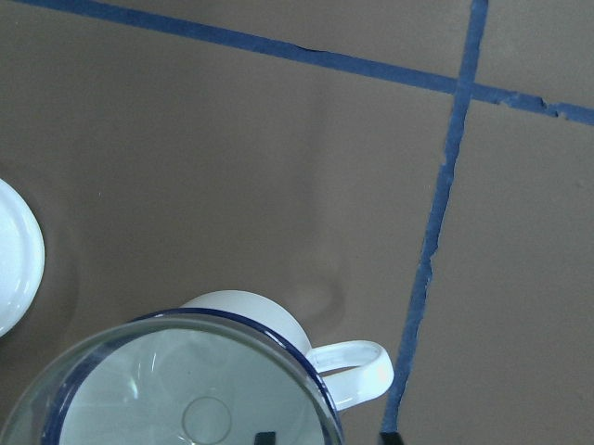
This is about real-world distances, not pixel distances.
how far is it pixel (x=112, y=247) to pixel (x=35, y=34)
Approximately 0.135m.
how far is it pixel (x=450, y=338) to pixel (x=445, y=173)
Approximately 0.097m.
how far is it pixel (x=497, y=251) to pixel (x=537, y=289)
Approximately 0.032m.
